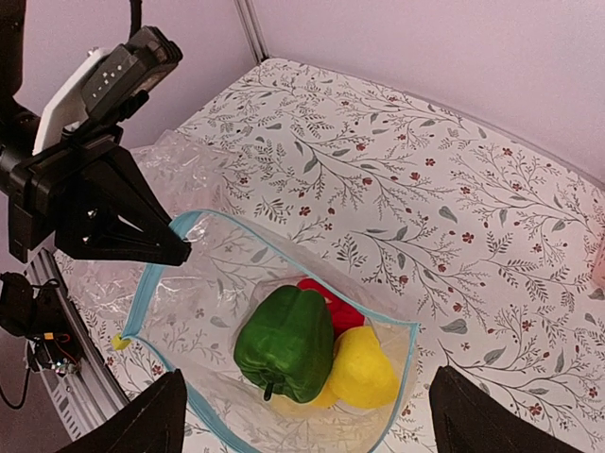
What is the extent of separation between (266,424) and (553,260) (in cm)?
42.6

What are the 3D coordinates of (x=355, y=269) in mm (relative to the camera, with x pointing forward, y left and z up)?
(408, -67, -57)

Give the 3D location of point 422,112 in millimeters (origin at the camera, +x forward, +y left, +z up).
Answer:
(538, -216, 205)

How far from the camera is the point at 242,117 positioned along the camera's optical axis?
2.054ft

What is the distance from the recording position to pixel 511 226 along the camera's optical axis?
390 millimetres

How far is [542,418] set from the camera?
0.254 m

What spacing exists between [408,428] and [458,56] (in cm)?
55.6

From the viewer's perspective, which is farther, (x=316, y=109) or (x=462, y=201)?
(x=316, y=109)

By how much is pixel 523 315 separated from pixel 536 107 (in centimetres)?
34.1

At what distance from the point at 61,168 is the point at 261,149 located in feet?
1.455

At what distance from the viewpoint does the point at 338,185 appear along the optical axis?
19.12 inches

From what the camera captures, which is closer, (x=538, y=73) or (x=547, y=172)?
(x=538, y=73)

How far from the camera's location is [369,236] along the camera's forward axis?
16.89 inches

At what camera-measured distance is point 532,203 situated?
40.1 centimetres

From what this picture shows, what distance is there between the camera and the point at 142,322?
7.83 inches

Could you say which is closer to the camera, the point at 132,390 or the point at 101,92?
the point at 101,92

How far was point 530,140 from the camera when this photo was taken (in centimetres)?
46.1
